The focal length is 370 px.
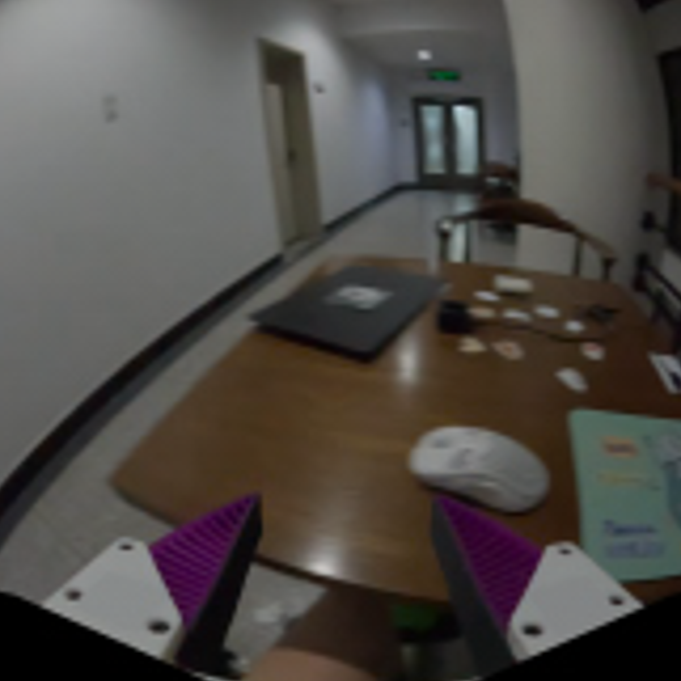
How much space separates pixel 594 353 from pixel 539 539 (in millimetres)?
331

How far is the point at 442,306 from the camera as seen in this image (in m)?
0.529

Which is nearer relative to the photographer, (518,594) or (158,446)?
(518,594)

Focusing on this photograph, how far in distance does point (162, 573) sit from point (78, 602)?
3.1 centimetres

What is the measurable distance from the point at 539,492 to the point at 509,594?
0.720 feet

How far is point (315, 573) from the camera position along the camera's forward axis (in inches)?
9.21

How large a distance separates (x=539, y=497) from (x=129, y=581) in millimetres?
296

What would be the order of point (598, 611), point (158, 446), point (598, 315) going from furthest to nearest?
point (598, 315), point (158, 446), point (598, 611)

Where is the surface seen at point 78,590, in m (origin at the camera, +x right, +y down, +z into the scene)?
(-0.075, 0.068, 0.064)

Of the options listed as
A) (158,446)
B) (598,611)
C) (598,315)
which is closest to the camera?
(598,611)

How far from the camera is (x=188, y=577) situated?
84mm

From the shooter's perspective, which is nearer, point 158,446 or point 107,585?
point 107,585

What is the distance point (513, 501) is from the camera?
0.256m

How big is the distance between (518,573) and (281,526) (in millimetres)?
225

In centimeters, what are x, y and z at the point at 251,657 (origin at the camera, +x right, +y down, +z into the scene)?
(-22.2, 76.7, 62.7)

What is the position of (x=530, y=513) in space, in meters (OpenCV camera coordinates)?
(0.159, 0.141, 0.253)

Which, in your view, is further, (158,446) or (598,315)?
(598,315)

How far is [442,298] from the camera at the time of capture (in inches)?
24.51

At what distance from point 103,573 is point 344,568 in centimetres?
20.3

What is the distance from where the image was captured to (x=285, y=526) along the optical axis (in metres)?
0.270

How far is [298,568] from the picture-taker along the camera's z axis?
0.238 meters

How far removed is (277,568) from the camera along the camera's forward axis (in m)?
0.243

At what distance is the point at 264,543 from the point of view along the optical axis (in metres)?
0.257
